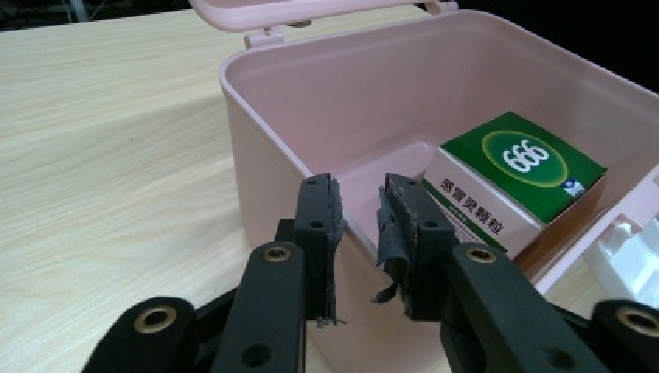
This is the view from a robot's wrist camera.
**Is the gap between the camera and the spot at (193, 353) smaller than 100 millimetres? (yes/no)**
Yes

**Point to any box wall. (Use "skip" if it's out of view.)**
(264, 140)

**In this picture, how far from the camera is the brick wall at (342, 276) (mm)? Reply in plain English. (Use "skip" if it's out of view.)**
skip

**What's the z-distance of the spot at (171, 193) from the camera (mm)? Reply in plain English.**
Relative to the camera, the spot at (171, 193) sits at a depth of 260 millimetres.

